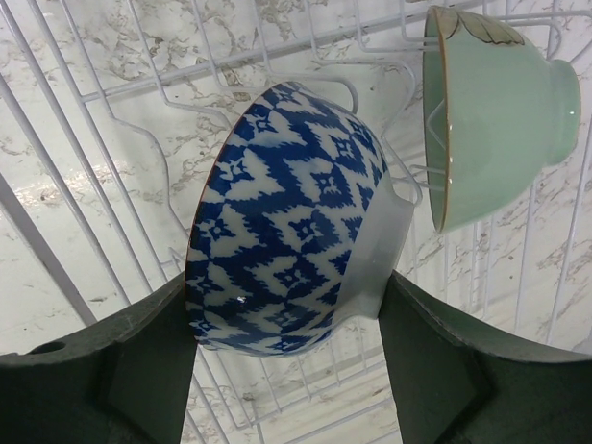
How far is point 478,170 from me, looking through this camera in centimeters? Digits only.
16.8

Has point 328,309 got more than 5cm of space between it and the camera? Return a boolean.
true

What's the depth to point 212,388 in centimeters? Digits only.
34.1

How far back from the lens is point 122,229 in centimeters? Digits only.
25.4

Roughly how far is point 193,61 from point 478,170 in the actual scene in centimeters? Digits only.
17.1

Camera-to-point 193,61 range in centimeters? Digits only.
22.4

